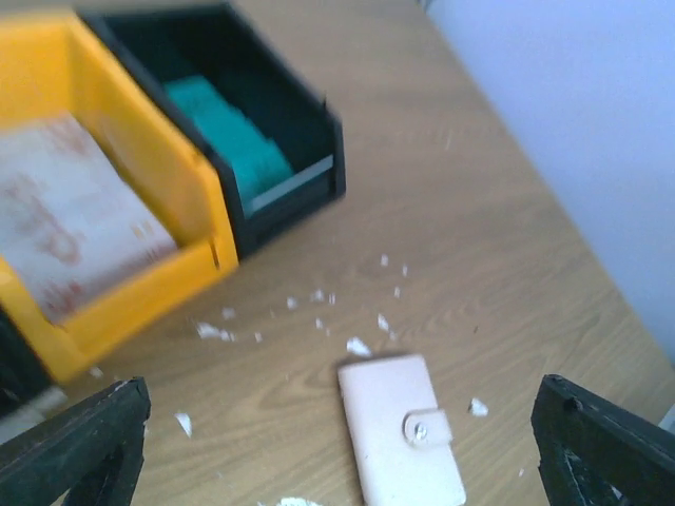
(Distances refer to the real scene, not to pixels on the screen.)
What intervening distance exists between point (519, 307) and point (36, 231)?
0.425 meters

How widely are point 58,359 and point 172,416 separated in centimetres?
7.5

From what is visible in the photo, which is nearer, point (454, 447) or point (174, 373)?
point (174, 373)

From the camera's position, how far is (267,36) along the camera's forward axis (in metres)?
0.459

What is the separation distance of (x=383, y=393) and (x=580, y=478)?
8.79 inches

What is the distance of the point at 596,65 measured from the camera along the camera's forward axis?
1.817 feet

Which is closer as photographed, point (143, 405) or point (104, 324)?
point (143, 405)

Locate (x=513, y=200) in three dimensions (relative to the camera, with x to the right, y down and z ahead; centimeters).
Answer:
(22.7, -7.3, 52.9)

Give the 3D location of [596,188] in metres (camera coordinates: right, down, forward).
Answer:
(0.370, -0.099, 0.583)

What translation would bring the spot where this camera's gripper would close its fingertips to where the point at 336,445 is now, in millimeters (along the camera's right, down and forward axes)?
(0, 94, 185)

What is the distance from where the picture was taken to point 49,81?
0.262m

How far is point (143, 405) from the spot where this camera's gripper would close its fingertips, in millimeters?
45

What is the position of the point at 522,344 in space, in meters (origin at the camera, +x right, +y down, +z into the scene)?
(0.186, 0.087, 0.411)

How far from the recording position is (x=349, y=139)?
0.439 meters

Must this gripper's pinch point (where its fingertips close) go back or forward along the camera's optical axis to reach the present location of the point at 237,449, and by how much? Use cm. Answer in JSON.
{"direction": "forward", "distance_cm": 15.7}

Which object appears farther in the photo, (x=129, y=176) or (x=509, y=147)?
(x=509, y=147)

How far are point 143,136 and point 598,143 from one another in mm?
585

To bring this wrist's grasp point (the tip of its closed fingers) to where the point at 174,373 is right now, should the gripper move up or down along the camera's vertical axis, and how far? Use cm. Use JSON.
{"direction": "down", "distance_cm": 3.8}

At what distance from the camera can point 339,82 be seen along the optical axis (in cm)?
47.9

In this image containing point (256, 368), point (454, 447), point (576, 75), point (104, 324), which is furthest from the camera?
point (576, 75)

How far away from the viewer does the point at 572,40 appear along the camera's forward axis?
22.44 inches

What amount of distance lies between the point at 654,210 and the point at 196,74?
0.576 metres

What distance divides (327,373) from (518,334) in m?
0.221

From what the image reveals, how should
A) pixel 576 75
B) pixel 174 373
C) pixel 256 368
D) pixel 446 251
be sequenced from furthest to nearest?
pixel 576 75
pixel 446 251
pixel 256 368
pixel 174 373

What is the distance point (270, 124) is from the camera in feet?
1.161

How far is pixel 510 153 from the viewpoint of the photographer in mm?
586

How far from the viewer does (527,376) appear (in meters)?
0.393
